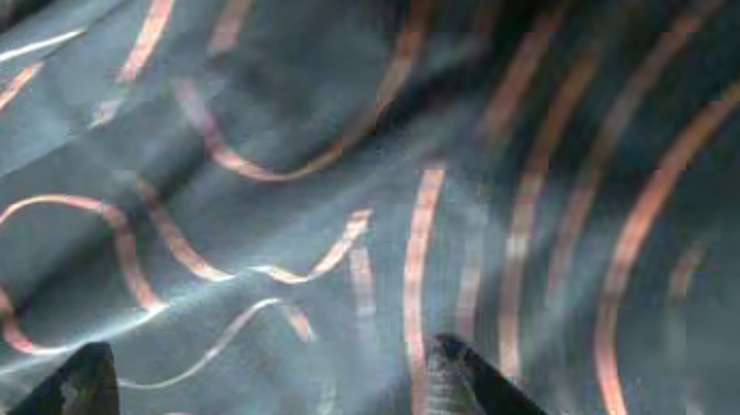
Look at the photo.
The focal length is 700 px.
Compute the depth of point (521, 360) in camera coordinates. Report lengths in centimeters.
13.6 centimeters.
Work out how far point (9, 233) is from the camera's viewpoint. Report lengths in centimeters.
15.3 centimeters.
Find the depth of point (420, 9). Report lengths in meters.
0.108 meters.
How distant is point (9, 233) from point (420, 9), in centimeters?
10.8 centimeters.
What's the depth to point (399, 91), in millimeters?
116 millimeters.
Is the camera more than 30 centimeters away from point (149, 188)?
No.
